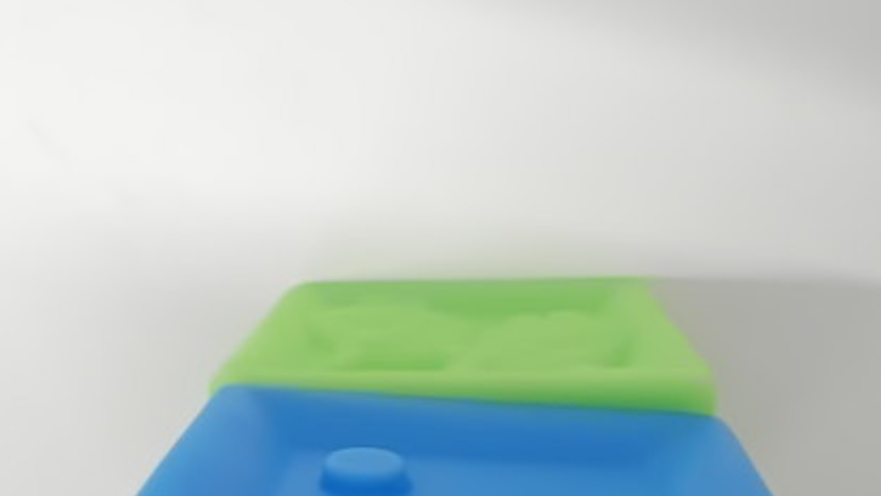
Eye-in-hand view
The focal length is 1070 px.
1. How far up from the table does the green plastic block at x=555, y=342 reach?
roughly 2.0 in
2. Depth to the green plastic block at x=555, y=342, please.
roughly 5.1 in
